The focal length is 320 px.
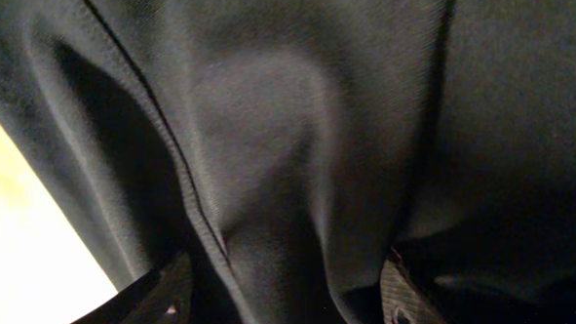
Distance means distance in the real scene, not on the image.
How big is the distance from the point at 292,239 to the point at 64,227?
0.388ft

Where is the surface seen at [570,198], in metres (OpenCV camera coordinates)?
(0.065, 0.008, 0.072)

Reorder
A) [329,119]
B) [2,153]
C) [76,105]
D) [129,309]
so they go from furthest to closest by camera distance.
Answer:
[2,153], [76,105], [329,119], [129,309]

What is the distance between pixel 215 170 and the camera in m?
0.100

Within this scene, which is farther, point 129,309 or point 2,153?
point 2,153

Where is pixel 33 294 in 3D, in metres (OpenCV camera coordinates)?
(-0.148, 0.077, 0.182)

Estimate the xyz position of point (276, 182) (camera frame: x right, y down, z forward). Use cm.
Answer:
(-0.4, 0.6, 9.7)

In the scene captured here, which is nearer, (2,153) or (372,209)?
(372,209)

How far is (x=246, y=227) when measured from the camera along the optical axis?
4.11 inches

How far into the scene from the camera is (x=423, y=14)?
7.1 cm

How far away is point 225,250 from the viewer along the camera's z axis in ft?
0.362

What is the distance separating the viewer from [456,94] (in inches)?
2.97

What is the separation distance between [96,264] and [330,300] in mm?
114

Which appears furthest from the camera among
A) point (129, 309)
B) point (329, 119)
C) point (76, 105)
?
point (76, 105)

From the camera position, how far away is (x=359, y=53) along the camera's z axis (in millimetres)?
79

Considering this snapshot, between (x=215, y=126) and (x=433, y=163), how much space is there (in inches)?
2.44

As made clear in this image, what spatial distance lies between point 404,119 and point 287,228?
49mm

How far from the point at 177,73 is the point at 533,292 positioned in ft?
0.377

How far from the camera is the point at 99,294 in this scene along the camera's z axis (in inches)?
6.12

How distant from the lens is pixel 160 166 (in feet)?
0.374

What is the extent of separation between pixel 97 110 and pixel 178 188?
40 millimetres

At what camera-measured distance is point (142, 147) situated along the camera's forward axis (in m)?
0.113

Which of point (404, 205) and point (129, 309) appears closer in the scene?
point (129, 309)
